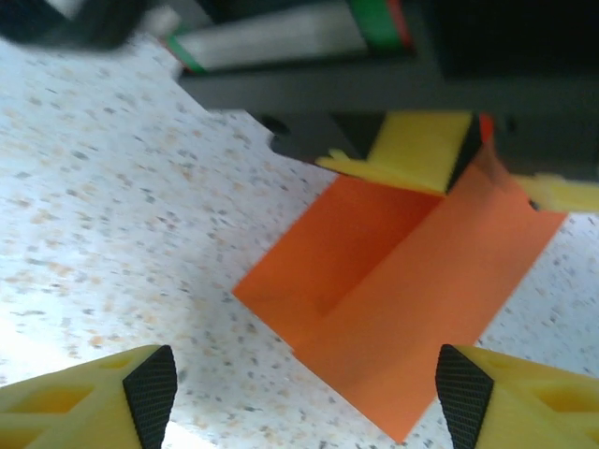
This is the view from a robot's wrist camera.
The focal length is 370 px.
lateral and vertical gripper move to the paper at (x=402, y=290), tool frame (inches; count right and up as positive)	1.7, -0.8
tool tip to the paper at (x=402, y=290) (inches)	3.0
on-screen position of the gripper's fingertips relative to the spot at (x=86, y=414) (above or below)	above
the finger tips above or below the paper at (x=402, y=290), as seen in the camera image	below
